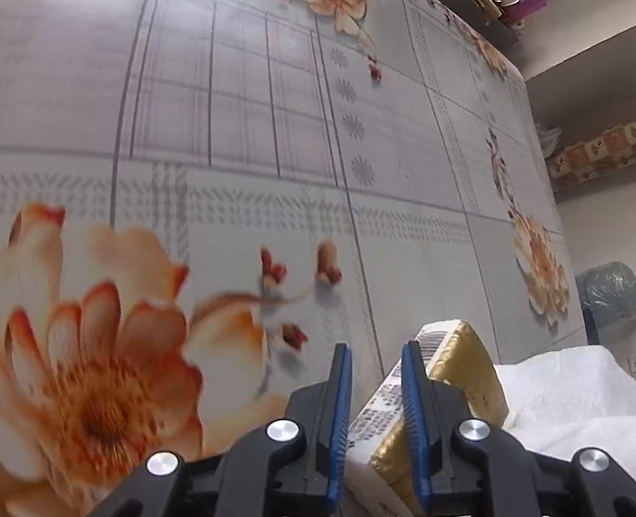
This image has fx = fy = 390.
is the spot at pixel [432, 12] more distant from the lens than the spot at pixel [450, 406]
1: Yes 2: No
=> 1: Yes
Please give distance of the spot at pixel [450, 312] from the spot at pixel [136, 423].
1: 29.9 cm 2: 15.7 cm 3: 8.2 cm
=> 2: 15.7 cm
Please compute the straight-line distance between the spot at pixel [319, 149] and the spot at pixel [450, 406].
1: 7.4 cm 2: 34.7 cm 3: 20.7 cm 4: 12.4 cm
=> 4: 12.4 cm
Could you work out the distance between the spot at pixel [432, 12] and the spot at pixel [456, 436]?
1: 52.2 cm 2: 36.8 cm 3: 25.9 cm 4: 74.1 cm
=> 2: 36.8 cm
